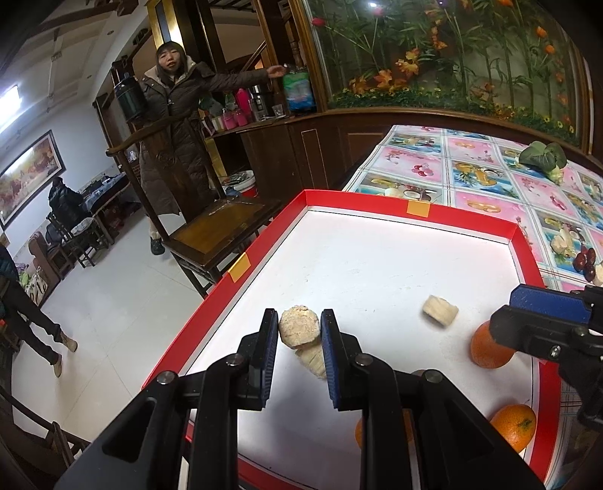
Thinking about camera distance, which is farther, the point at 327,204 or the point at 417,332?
the point at 327,204

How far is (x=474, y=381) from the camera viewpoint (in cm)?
10.3

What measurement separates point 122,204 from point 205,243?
3379 mm

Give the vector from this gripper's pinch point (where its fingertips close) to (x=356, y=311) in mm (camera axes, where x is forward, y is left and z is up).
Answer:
(36, -43, -7)

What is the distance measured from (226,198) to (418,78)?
127.9 cm

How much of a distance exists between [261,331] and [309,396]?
0.062 metres

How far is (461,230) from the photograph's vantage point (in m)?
0.209

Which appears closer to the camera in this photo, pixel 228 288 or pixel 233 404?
pixel 233 404

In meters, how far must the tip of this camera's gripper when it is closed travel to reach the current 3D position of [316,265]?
0.087

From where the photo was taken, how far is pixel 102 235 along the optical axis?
2.423 meters

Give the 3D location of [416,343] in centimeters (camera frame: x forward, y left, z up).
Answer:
(13.7, -8.0, -6.0)

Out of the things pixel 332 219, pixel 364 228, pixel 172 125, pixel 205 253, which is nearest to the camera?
pixel 364 228

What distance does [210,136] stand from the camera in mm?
1634

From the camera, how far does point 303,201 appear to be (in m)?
0.272

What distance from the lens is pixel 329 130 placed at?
4.345ft

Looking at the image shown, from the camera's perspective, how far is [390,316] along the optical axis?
0.519ft

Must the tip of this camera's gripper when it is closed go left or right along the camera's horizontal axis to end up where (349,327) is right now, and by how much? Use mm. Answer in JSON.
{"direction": "right", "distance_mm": 36}

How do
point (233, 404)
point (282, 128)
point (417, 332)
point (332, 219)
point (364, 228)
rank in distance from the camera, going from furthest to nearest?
point (282, 128) > point (332, 219) > point (364, 228) > point (417, 332) > point (233, 404)

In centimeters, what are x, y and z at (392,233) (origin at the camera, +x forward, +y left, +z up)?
(22.8, -9.7, 2.2)

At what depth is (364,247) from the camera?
21.9cm

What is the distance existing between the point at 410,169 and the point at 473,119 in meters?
1.033

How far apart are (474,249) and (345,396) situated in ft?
0.703

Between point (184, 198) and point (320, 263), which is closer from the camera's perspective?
point (320, 263)

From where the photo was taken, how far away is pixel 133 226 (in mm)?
2706

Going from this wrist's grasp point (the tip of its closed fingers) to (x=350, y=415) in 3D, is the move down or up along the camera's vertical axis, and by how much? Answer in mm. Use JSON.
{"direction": "down", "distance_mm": 59}

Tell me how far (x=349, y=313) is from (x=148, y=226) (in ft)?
10.199

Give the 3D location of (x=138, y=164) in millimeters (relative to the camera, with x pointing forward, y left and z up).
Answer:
(2847, 2562, 1450)
